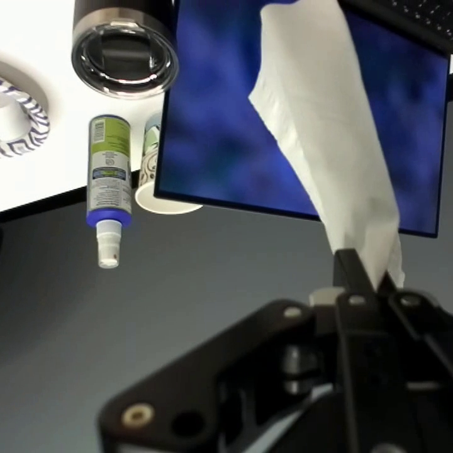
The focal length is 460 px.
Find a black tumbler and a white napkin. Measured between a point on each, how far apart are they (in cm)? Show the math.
Black tumbler: pixel (123, 48), depth ≈ 31.2 cm
White napkin: pixel (307, 96), depth ≈ 17.7 cm
Gap in the image plane ≈ 13.4 cm
Depth gap = 31.2 - 17.7 = 13.5 cm
Straight-line distance = √(gap in the image plane² + depth gap²) = √(13.4² + 13.5²) = 19.0 cm
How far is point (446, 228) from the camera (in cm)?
196.4
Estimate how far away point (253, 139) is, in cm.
40.4
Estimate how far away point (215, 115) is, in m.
0.39
